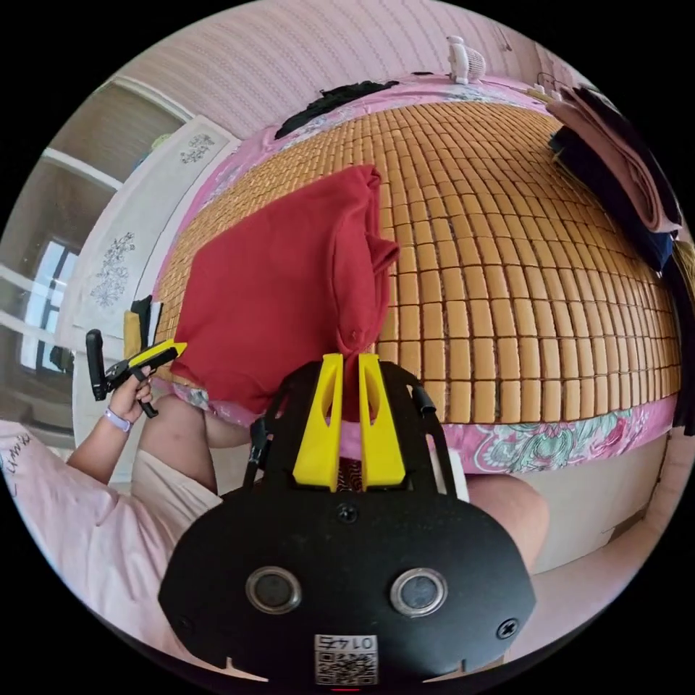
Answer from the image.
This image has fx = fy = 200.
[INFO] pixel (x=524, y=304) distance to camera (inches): 6.0
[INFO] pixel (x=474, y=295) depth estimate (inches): 6.9
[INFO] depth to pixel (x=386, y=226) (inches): 9.3
